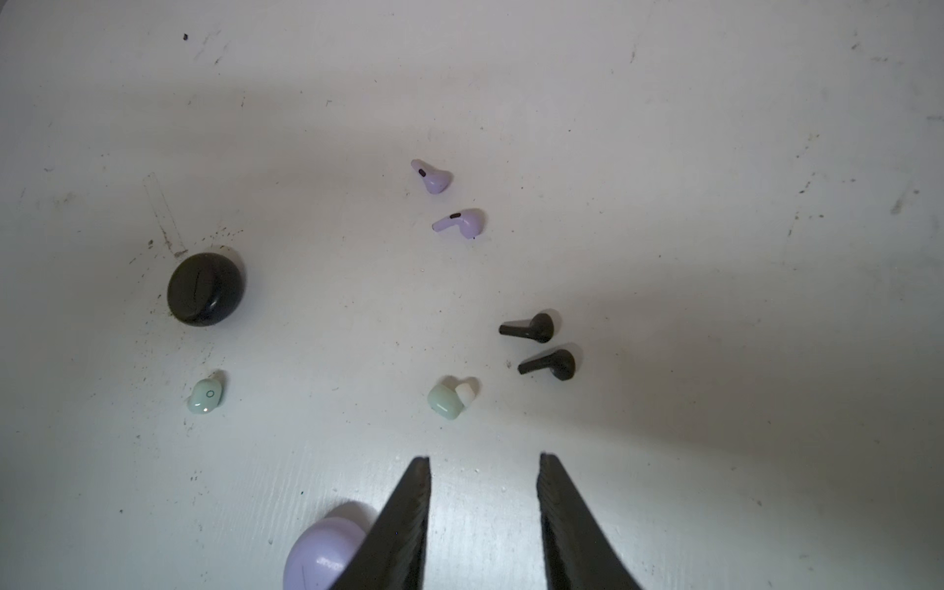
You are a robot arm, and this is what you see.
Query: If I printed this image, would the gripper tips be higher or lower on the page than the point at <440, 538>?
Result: The gripper tips are higher in the image.
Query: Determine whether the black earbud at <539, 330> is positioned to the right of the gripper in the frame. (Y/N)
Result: Y.
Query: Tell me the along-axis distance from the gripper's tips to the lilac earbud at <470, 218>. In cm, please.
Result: Along the gripper's pointing direction, the lilac earbud at <470, 218> lies ahead of the fingertips by 15 centimeters.
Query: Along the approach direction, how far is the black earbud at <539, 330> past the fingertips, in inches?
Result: For the fingertips to be even with the black earbud at <539, 330>, the arm must advance 4 inches.
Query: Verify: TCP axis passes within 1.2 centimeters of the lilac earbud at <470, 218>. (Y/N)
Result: N.
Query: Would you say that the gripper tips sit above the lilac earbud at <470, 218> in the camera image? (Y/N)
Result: N.
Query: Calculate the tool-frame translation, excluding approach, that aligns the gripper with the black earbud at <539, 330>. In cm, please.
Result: In the gripper frame, pointing the fingers straight at the black earbud at <539, 330> calls for a shift of 3 centimeters right and 2 centimeters down.
